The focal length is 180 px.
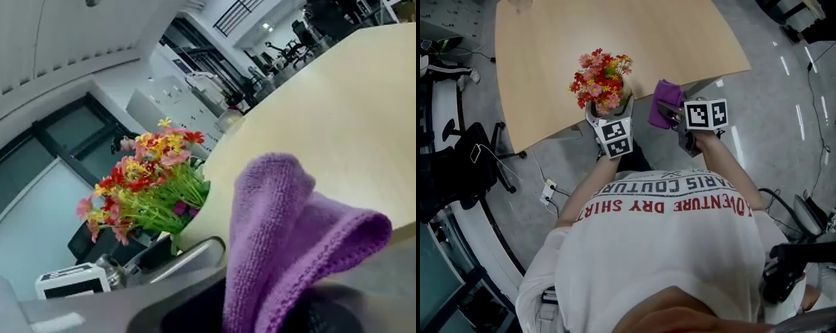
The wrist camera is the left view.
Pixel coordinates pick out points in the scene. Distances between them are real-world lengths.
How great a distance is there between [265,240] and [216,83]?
12.886 ft

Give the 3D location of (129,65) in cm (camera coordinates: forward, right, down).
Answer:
(298.6, -144.1, -176.6)

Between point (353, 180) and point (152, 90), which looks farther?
point (152, 90)

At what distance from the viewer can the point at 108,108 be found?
102.68 inches

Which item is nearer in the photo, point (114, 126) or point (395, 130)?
point (395, 130)

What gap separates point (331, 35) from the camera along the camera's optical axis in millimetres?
1299

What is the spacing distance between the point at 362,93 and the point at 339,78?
165 millimetres

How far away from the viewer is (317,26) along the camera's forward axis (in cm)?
135.3

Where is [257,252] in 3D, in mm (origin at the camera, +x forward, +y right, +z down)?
(67, 19, 36)

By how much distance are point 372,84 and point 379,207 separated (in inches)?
10.46

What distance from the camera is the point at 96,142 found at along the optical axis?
2.429 m

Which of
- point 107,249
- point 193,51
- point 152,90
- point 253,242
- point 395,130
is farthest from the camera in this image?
point 193,51

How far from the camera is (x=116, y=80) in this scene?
2.666 metres

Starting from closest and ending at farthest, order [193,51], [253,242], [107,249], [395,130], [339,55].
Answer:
[253,242] → [395,130] → [339,55] → [107,249] → [193,51]

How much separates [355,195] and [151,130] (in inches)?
103.89

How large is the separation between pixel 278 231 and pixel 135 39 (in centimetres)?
391.6

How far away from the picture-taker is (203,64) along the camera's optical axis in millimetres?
5096

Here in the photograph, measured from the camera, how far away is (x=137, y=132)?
267.9cm

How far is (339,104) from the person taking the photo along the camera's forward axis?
10.78 inches

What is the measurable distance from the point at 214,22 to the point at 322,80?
785.3 centimetres

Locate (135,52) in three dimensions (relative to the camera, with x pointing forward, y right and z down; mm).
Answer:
(3110, -1432, -2112)

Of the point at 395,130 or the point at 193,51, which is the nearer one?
the point at 395,130

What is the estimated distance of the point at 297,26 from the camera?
3.940 meters
